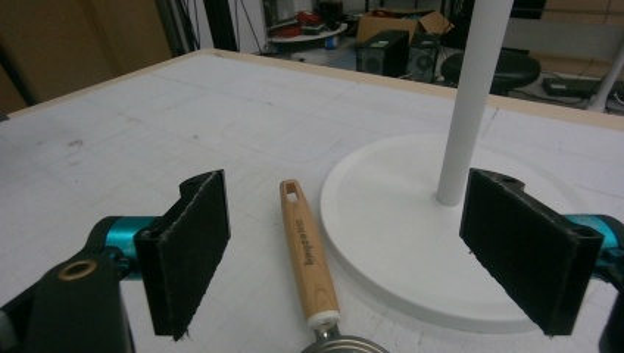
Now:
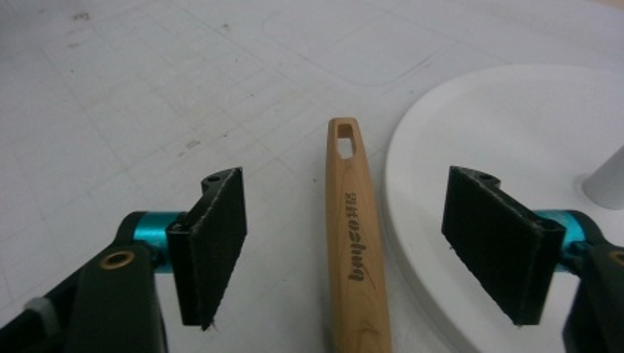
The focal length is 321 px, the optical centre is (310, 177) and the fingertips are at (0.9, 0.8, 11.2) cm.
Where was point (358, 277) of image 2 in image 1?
[310, 263]
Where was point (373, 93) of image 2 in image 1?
[306, 166]
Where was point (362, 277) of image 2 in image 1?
[313, 262]
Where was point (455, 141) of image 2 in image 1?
[362, 186]
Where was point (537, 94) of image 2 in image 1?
[407, 153]
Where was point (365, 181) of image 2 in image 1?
[307, 213]
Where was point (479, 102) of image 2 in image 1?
[374, 162]
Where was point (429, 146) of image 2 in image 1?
[346, 191]
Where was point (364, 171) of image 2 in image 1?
[305, 207]
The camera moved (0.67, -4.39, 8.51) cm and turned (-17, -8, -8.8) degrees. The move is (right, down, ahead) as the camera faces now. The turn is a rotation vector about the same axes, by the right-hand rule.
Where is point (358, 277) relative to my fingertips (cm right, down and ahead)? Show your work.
Match in image 1: (310, 263)
Lens distortion: small
Without the rotation = (310, 263) rotated by (17, 8, 8.8) degrees = (349, 169)
Shift in y = 169 − 277 = -108 px
Pixels from centre = 169 − 177 = -8 px
Depth = (focal length × move down − pixels from centre × move ahead) ÷ shift = (321 × (-4.39) − (-8) × 8.51) ÷ (-108) = (-1409.19 − (-68.08)) ÷ (-108) = -1341.11 ÷ (-108) = 12.4 cm
Right of the camera = (x − centre x) × depth ÷ focal length = (358 − 310) × 12.4 ÷ 321 = 1.9 cm
Down from the camera = (y − centre y) × depth ÷ focal length = (277 − 177) × 12.4 ÷ 321 = 3.9 cm
Offset = (right, down, depth) − fingertips = (1.9, 3.9, 12.4) − (0.9, 0.8, 11.2) = (1.0, 3.1, 1.2) cm
Between the fingers? no
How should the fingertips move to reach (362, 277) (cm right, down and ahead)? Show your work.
Match in image 1: (313, 262)
Lens distortion: small
Without the rotation = (313, 262) rotated by (17, 8, 8.8) degrees = (352, 168)
Shift in y = 168 − 277 = -109 px
Pixels from centre = 168 − 177 = -9 px
Depth = (focal length × move down − pixels from centre × move ahead) ÷ shift = (321 × (-4.39) − (-9) × 8.51) ÷ (-109) = (-1409.19 − (-76.59)) ÷ (-109) = -1332.6 ÷ (-109) = 12.2 cm
Right of the camera = (x − centre x) × depth ÷ focal length = (362 − 310) × 12.2 ÷ 321 = 2.0 cm
Down from the camera = (y − centre y) × depth ÷ focal length = (277 − 177) × 12.2 ÷ 321 = 3.8 cm
Offset = (right, down, depth) − fingertips = (2.0, 3.8, 12.2) − (0.9, 0.8, 11.2) = (1.1, 3.0, 1.0) cm
Between the fingers? no
